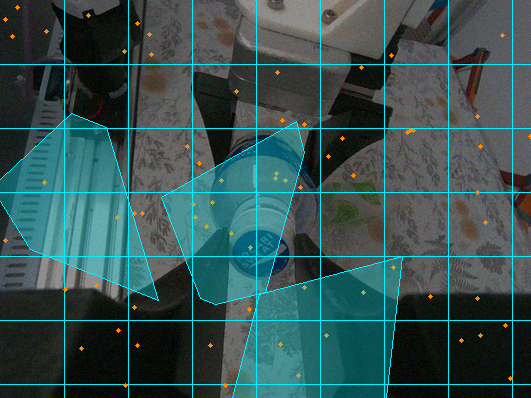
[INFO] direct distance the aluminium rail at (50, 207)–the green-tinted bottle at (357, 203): 40.9 cm
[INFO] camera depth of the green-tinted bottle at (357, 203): 47.0 cm
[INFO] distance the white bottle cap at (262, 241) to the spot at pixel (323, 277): 4.7 cm
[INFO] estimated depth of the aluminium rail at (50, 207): 40.9 cm
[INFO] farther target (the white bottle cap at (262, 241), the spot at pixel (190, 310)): the white bottle cap at (262, 241)
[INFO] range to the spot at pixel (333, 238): 50.2 cm
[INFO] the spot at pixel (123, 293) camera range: 39.1 cm
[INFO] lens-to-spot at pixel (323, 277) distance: 9.2 cm
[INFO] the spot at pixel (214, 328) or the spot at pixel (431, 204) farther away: the spot at pixel (431, 204)
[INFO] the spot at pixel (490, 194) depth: 64.1 cm
